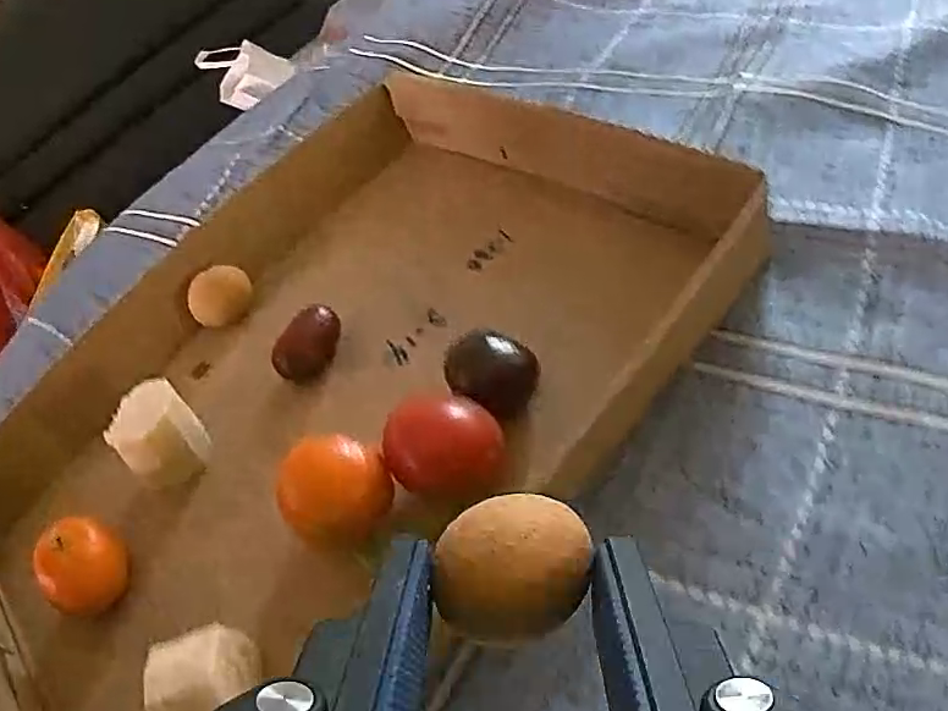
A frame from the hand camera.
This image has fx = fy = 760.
If a lamp at the camera lit two equally pale objects, which would get more light, the tan round fruit located at (510, 567) or the brown round fruit located at (489, 368)?

the tan round fruit

In standard image coordinates, where y grows downward, which of the brown round fruit located at (489, 368) or the tan round fruit located at (510, 567) has the larger y value?

the tan round fruit

